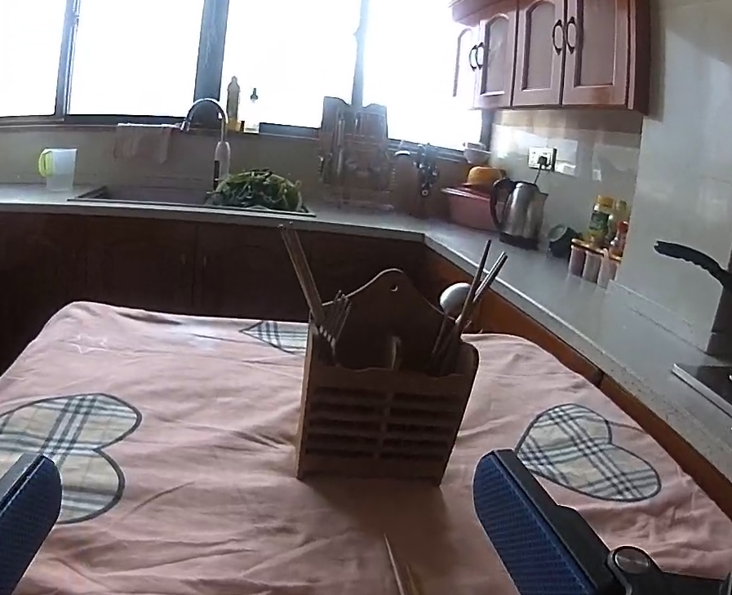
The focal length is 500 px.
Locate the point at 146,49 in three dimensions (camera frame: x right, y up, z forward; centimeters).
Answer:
(-91.9, 111.9, 188.6)

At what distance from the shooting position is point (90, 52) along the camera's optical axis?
1.82m

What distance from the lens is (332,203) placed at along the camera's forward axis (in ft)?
6.23

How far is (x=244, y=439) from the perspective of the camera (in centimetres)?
46.9

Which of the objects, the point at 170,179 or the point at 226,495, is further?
the point at 170,179

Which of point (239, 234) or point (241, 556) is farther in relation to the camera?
point (239, 234)

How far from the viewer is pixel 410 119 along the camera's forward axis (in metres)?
2.22

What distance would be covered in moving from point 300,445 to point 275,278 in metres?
1.16

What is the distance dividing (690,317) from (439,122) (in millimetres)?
1614

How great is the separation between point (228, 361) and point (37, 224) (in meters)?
1.12

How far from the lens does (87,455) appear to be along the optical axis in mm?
381

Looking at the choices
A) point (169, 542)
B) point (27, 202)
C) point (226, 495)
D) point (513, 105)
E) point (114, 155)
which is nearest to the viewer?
point (169, 542)

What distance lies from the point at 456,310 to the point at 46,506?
1.420 feet

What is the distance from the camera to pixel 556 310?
949mm

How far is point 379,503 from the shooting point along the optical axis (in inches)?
16.33

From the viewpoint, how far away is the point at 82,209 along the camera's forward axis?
1331 mm

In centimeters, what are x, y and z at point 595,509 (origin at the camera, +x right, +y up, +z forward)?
(23.9, -20.4, 43.5)
